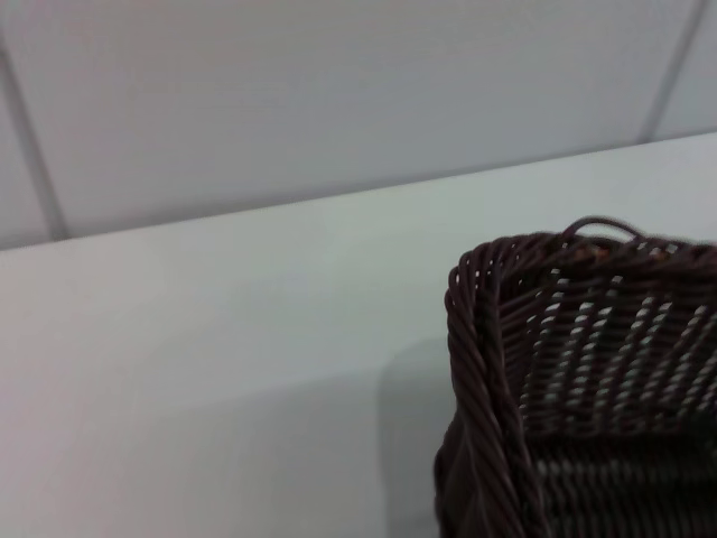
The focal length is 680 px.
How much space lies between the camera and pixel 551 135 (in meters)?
0.628

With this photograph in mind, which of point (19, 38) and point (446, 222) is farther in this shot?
point (446, 222)

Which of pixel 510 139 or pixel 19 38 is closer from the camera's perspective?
pixel 19 38

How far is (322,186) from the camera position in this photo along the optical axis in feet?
1.959

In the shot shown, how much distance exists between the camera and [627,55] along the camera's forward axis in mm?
586

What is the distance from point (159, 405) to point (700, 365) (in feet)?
1.089

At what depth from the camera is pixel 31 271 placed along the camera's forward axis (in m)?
0.512

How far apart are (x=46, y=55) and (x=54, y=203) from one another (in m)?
0.128

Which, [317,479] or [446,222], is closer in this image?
[317,479]

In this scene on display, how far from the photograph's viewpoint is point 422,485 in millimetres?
396

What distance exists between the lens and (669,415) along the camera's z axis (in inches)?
16.79

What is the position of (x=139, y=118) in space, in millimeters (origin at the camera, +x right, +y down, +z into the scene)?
(-155, -113, 502)

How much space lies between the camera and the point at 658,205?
58.0 cm

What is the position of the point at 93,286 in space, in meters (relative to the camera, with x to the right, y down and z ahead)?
(-0.188, 0.011, 0.501)

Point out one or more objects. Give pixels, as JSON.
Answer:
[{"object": "brown basket", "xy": [485, 335]}]

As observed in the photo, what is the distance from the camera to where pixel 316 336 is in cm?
47.0

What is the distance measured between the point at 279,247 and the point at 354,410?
161 mm

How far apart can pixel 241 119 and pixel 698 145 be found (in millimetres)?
427
